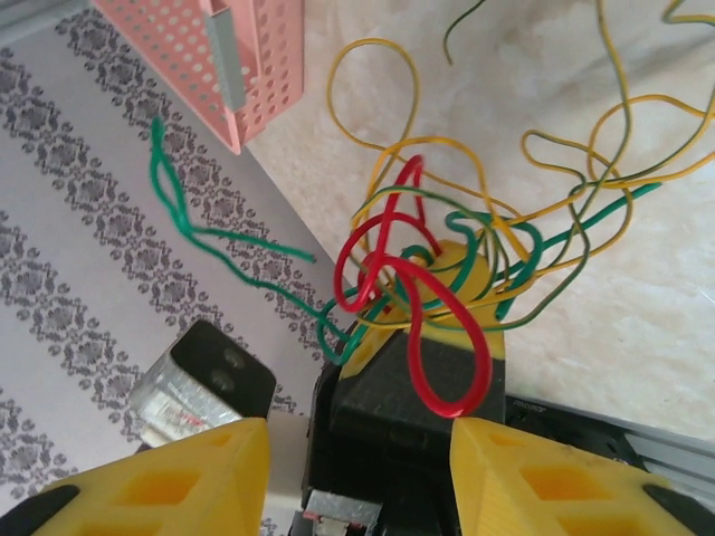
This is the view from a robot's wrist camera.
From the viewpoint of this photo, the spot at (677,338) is 24.5 centimeters away.
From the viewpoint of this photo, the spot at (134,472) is 7.0 centimeters away.
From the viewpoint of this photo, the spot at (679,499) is 6.0 centimeters away.
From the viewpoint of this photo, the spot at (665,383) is 27.4 centimeters away.
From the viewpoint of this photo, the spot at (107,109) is 62.6 centimeters away.
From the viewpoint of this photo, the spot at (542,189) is 25.3 centimeters away.
